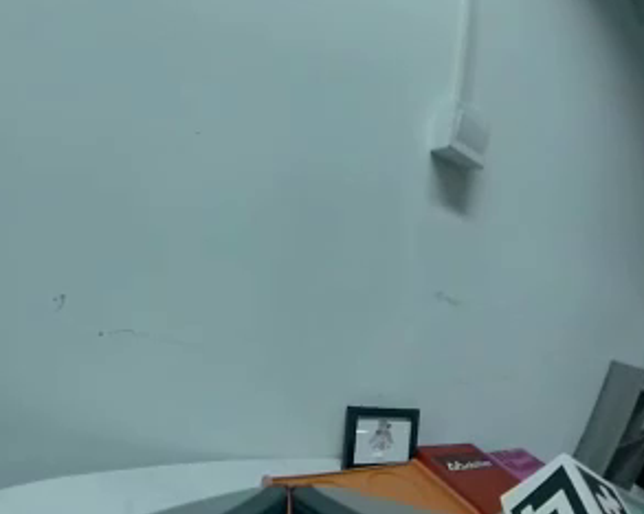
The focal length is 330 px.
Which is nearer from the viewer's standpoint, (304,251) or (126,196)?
(126,196)

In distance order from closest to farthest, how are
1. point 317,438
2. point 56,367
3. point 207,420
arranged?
point 56,367, point 207,420, point 317,438

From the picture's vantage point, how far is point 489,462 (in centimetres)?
54.5

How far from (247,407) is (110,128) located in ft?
1.365

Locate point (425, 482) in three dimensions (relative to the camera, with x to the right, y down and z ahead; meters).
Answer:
(0.151, 0.298, 0.382)

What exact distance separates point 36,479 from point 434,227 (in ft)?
2.428

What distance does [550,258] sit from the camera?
2.331 feet

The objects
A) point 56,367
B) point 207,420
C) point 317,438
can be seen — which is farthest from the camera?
point 317,438

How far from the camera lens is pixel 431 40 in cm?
53.4

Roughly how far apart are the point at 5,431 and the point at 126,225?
33.9cm

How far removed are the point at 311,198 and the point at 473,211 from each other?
1.028ft

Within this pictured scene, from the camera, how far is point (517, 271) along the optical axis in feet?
2.159

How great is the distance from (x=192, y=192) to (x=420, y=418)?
555 mm

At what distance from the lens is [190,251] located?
39.9cm

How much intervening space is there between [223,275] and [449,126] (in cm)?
40.7

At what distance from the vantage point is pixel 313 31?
0.448 meters

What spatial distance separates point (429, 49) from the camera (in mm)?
533

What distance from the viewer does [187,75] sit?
385 millimetres

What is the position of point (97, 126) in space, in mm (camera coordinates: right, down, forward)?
(-259, -168, 344)

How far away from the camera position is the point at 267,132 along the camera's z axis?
432 mm

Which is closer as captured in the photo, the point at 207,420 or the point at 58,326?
the point at 58,326

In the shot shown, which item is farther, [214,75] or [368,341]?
[368,341]

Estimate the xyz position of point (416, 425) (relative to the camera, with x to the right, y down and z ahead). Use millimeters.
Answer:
(182, 301, 553)
